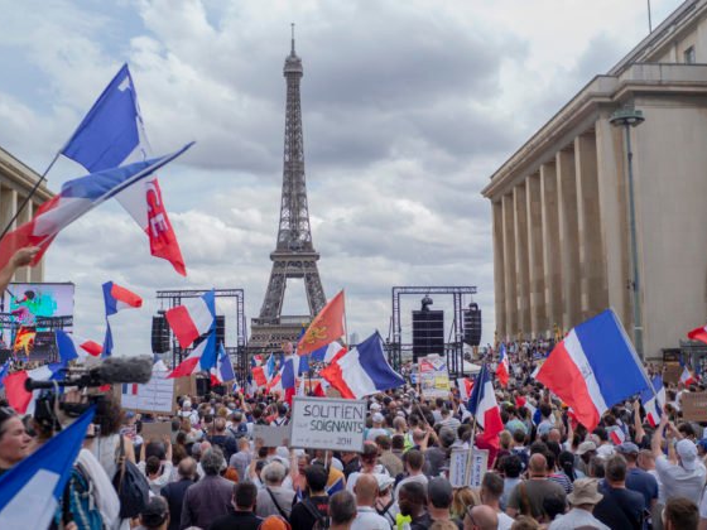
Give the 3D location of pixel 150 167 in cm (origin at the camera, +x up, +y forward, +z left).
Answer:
(66, 607, 137)

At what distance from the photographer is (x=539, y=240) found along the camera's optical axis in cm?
6164

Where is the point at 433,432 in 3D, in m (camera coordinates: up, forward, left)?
(-2.35, 12.60, -1.13)

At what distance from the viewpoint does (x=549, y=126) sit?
5374 centimetres

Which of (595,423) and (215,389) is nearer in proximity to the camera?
(595,423)

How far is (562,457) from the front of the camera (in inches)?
399

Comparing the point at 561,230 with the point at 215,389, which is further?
the point at 561,230

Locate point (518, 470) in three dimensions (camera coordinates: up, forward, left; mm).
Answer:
(-1940, 8479, -1558)

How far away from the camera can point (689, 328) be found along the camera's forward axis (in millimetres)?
43992

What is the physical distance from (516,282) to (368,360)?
183 ft

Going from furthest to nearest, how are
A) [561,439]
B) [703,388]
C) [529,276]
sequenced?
[529,276] > [703,388] > [561,439]

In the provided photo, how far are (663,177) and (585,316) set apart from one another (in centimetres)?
903

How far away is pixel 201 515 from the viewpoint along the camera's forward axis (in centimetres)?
796

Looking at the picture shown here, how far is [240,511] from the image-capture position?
6.85 meters

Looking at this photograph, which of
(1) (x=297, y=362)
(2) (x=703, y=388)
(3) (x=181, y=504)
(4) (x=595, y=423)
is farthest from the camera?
(2) (x=703, y=388)

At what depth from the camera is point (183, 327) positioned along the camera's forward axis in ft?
63.0

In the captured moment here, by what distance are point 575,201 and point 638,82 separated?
11005mm

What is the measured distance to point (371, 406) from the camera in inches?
687

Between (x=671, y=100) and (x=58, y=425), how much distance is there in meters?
45.3

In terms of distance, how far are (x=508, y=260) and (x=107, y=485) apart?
222ft

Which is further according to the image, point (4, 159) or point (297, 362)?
point (4, 159)

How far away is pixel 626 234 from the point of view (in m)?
45.4

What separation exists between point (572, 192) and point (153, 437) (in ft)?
152
